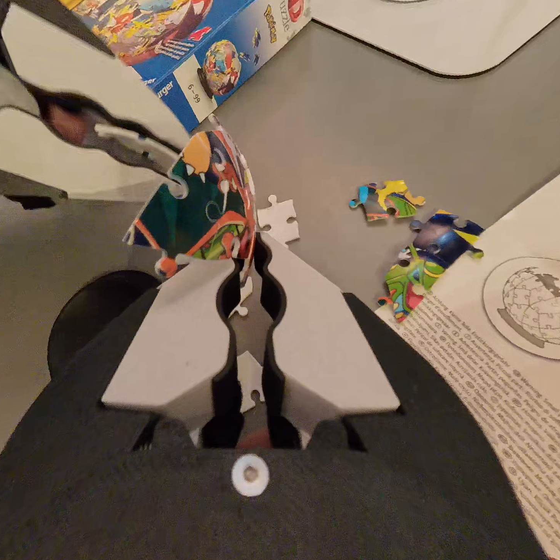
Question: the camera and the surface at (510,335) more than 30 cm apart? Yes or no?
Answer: no

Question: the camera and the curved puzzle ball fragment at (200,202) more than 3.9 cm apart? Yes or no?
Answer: yes

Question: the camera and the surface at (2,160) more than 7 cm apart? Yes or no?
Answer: yes

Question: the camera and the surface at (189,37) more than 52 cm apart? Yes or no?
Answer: no

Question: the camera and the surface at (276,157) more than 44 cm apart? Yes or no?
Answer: no

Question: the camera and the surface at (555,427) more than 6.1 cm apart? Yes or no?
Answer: yes

